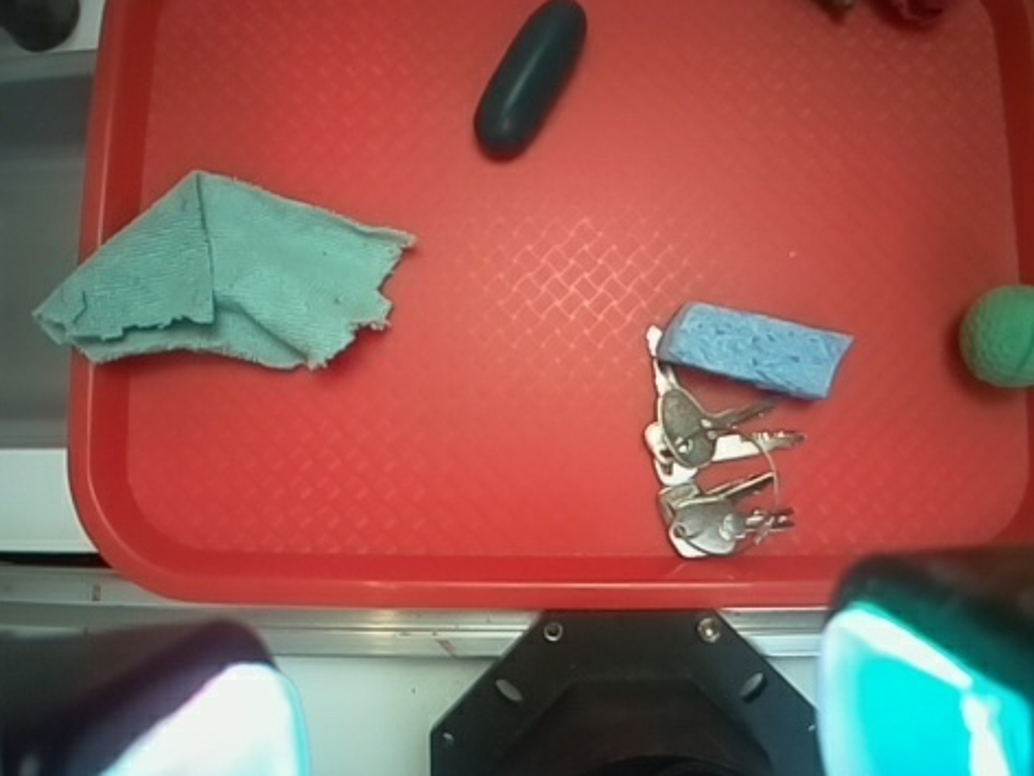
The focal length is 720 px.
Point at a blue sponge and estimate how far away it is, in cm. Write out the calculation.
Pixel: (755, 344)
Edge pixels: (667, 328), (836, 370)
Apparent size = sqrt((836 - 667)**2 + (370 - 328)**2) = 174 px
True size ~ 6.5 cm
Distance = focal length * true size / apparent size = 720 * 6.5 / 174 = 26.9 cm
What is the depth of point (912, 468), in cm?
28.2
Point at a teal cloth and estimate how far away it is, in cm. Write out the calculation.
Pixel: (221, 276)
Edge pixels: (82, 263), (390, 277)
Apparent size = sqrt((390 - 82)**2 + (277 - 263)**2) = 308 px
True size ~ 11.7 cm
Distance = focal length * true size / apparent size = 720 * 11.7 / 308 = 27.4 cm
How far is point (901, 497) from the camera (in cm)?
28.1
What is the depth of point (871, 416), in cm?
28.4
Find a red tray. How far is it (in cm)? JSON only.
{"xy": [123, 206], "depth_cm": 28.3}
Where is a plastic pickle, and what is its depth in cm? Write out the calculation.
Pixel: (532, 73)
Edge pixels: (485, 154), (576, 2)
Apparent size = sqrt((576 - 485)**2 + (154 - 2)**2) = 177 px
True size ~ 7.0 cm
Distance = focal length * true size / apparent size = 720 * 7.0 / 177 = 28.5 cm
